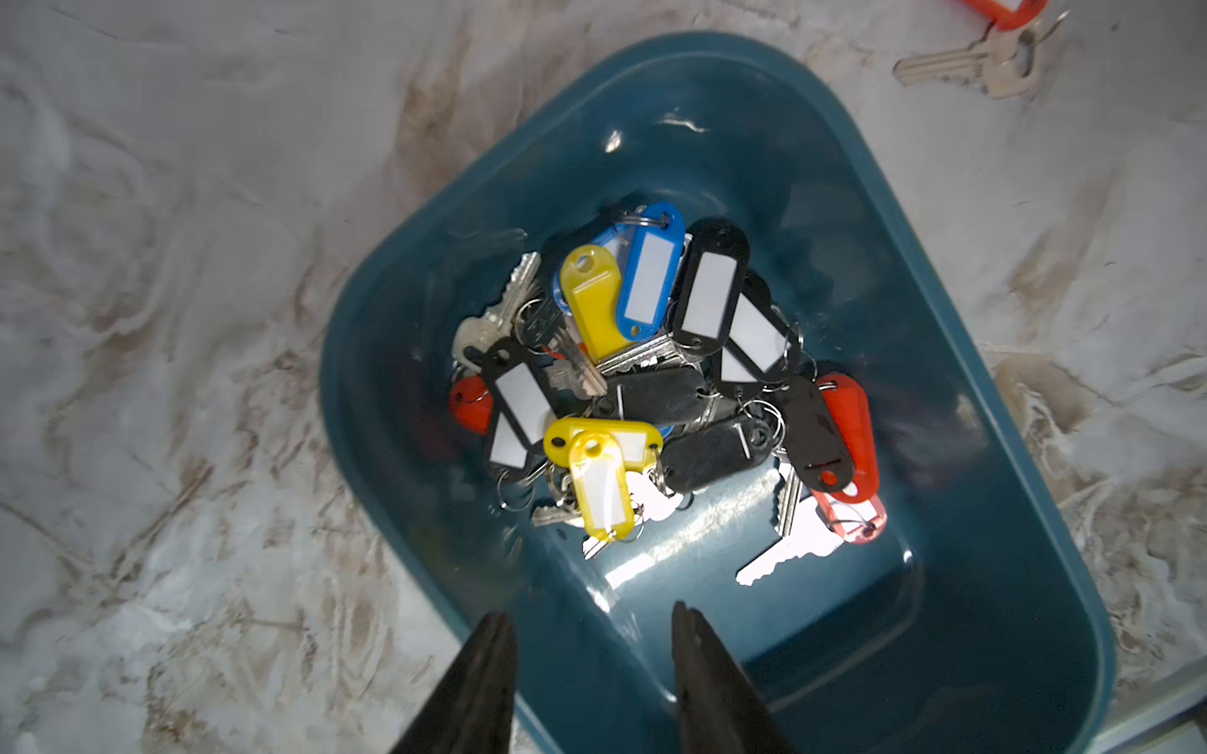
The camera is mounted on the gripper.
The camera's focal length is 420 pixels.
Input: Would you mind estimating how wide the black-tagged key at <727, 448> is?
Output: About 0.8 in
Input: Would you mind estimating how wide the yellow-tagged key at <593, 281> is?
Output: About 0.8 in
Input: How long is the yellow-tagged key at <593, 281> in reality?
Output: About 1.6 in
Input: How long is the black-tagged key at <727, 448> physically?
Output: About 1.9 in
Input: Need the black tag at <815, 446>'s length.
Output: About 1.7 in
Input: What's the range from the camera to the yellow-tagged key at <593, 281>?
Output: About 6.2 in
